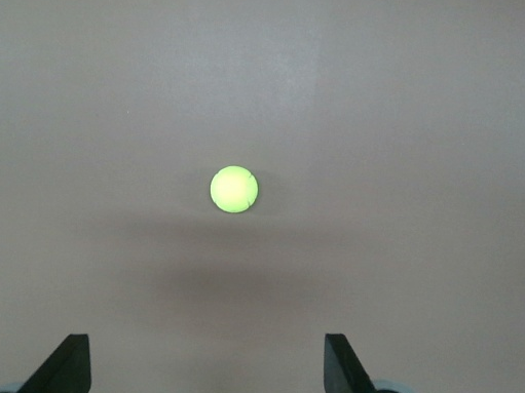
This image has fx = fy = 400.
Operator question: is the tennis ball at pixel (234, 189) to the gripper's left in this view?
no
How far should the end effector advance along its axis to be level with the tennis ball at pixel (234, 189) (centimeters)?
Looking down the gripper's axis, the fingertips are behind the tennis ball at pixel (234, 189) by 38.1 cm.
